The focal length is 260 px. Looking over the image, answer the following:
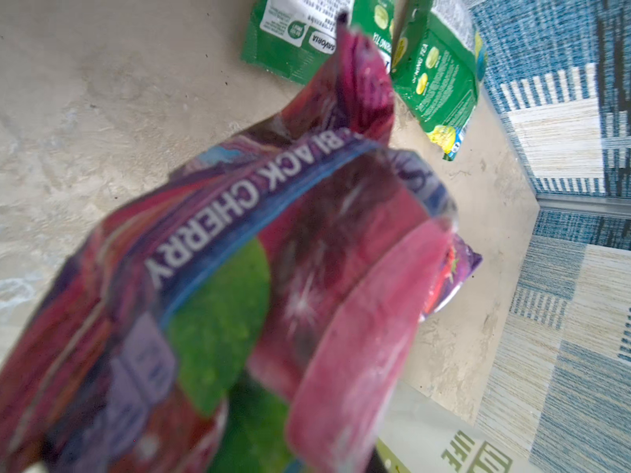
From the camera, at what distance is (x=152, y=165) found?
6.07 inches

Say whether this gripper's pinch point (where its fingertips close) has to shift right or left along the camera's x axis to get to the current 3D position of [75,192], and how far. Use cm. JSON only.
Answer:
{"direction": "left", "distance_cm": 12.3}

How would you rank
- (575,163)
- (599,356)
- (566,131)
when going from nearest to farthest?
1. (566,131)
2. (575,163)
3. (599,356)

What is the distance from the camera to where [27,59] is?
0.388ft

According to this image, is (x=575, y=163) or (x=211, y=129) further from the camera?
(x=575, y=163)

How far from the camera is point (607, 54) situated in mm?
309

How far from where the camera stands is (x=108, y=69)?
0.135 metres

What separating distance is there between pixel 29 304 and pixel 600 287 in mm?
887

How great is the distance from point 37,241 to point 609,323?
87.9 cm

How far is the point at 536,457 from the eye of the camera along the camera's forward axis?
582 mm

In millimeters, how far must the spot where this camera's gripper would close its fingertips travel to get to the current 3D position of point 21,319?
152

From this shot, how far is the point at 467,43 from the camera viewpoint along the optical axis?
10.23 inches

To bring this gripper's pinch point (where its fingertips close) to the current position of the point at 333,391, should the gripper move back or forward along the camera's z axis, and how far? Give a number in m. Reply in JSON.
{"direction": "back", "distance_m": 0.051}

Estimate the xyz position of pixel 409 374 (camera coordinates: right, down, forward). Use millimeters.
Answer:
(137, 187, 389)

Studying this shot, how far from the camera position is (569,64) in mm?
337

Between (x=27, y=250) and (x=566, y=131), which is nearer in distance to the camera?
(x=27, y=250)

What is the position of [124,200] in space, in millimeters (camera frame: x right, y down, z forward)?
(-107, -19, 149)

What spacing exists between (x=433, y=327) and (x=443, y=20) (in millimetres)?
369

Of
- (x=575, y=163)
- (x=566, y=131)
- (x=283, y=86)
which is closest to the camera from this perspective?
(x=283, y=86)

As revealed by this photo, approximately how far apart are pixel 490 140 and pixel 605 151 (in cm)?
24.4

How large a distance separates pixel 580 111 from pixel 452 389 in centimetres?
48.9

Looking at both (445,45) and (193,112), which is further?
(445,45)

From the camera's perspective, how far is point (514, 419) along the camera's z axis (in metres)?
0.624

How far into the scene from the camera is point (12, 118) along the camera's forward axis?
119mm

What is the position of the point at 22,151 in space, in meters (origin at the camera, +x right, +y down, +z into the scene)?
(-0.136, -0.037, 0.123)

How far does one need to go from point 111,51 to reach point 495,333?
0.765m

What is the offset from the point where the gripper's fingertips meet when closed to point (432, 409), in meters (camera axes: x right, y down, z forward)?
(0.129, 0.130, 0.200)
